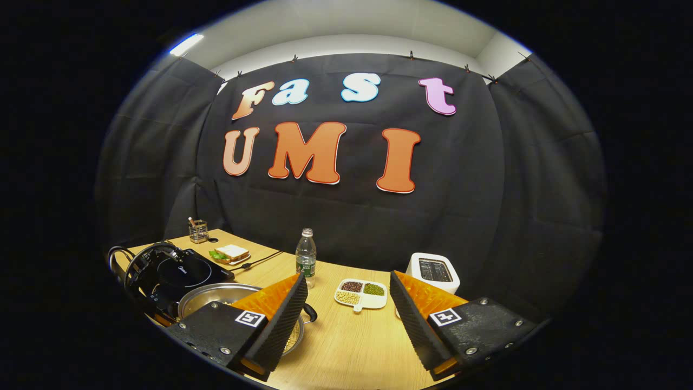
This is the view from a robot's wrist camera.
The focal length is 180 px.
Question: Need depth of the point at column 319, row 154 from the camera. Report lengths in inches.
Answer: The distance between the lens and the point at column 319, row 154 is 27.4 inches.

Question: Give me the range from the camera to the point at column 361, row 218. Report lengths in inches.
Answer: Along the camera's viewing axis, the point at column 361, row 218 is 27.8 inches out.

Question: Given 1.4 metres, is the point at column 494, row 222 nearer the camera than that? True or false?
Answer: true

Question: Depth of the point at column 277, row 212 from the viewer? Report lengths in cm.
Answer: The point at column 277, row 212 lies at roughly 76.8 centimetres from the camera.

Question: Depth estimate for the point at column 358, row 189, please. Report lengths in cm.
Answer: Seen from the camera, the point at column 358, row 189 lies at a depth of 69.6 centimetres.

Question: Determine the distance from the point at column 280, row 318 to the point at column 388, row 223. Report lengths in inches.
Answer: A straight line from the point at column 280, row 318 to the point at column 388, row 223 would be 25.7 inches long.

